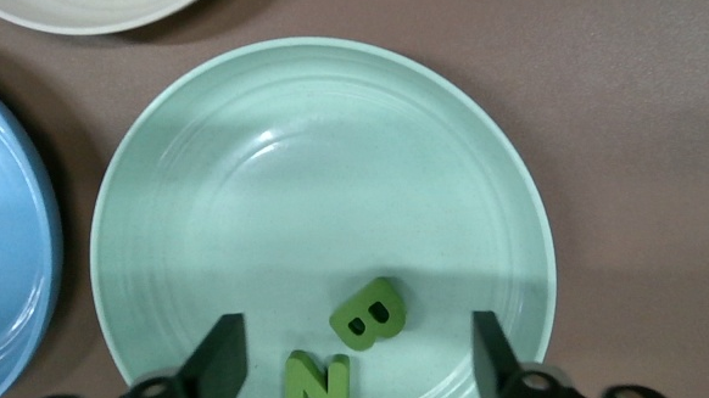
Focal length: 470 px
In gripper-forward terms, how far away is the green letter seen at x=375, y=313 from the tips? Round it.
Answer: Around 2 inches
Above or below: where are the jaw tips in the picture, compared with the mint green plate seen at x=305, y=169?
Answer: Below
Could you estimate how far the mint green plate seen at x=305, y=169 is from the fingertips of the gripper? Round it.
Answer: Around 3 inches
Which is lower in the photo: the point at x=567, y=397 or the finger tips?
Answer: The point at x=567, y=397
